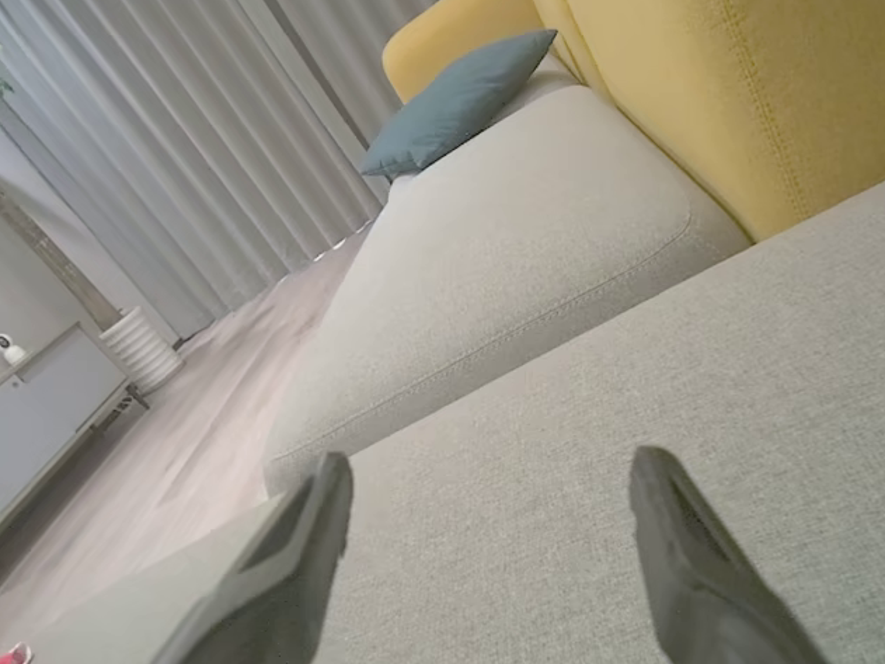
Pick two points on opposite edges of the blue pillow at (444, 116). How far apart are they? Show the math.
Physical size ≈ 50.7 cm
Opposite edges: (382, 174), (537, 31)
Size in the image = √((537 - 382)² + (174 - 31)²) = 211 px
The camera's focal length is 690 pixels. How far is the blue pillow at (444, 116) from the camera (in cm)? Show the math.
Distance = focal length × physical size / size in the image = 690 × 50.7 / 211 = 165.8 cm
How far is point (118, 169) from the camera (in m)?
3.745
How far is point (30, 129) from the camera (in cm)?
364.3
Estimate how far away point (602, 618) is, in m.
0.253
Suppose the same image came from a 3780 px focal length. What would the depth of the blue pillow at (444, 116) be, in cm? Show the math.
Distance = focal length × physical size / size in the image = 3780 × 50.7 / 211 = 908.3 cm
